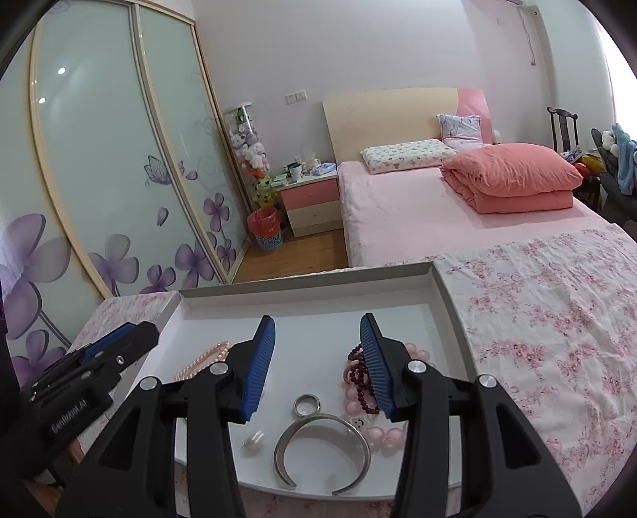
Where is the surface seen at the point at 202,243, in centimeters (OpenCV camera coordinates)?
(-75.0, -10.0, 147.6)

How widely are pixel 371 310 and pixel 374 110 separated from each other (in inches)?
76.34

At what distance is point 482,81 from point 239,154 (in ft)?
7.580

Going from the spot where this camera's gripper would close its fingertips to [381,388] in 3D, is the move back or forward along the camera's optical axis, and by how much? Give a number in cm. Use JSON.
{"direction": "back", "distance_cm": 5.2}

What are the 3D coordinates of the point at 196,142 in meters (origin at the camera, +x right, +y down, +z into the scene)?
(-0.870, -0.831, 1.454)

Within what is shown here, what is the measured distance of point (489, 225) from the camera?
0.824m

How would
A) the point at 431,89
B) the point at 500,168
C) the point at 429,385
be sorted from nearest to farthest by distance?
1. the point at 429,385
2. the point at 500,168
3. the point at 431,89

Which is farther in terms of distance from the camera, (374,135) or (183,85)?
(374,135)

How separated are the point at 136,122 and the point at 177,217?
0.635m

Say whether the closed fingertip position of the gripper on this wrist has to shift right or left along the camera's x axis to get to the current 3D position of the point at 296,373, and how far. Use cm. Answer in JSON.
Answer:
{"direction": "left", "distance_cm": 2.1}

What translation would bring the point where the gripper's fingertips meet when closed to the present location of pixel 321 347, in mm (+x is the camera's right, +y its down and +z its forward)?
(2, 47, 93)

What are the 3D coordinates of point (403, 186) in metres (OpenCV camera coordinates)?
(0.477, -0.407, 1.284)

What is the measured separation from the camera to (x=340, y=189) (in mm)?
1564

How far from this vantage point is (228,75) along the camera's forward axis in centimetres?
157.5

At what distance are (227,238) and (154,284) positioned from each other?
2.693ft

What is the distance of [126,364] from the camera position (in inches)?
4.05

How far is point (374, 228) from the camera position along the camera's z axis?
99.8cm

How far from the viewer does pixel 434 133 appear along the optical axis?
1705 millimetres

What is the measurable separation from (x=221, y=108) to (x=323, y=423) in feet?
7.607

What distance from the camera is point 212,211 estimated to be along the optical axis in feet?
5.283

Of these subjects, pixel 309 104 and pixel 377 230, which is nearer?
pixel 377 230

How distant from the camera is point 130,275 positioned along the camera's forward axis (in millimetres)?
862

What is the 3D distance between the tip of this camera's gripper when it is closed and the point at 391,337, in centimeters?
11.2

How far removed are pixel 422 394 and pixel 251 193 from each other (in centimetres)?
210.1

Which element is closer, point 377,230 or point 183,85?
point 377,230

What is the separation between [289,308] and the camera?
0.274 m

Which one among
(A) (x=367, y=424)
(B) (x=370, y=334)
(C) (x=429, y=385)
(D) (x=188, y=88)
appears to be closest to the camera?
(C) (x=429, y=385)
